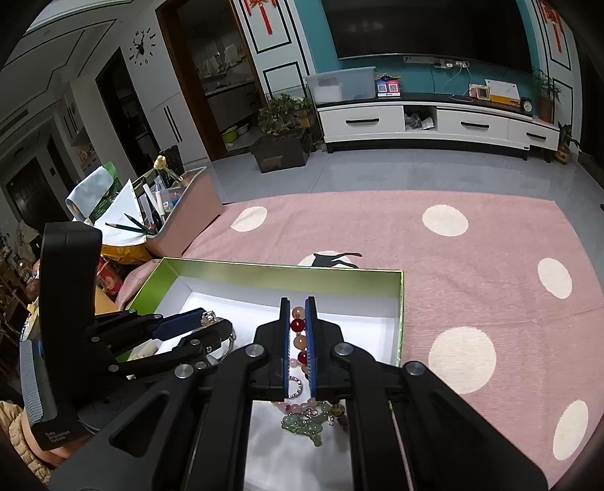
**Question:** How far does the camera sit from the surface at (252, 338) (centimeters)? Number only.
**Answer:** 23.2

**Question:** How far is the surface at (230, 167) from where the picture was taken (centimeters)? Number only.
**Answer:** 208.8

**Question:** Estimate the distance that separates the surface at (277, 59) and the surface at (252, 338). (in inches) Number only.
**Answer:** 79.3

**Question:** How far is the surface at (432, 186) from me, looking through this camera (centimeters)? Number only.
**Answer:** 109.7

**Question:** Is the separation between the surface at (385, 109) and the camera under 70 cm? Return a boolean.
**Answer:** false

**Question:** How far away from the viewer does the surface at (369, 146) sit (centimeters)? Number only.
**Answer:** 154.7

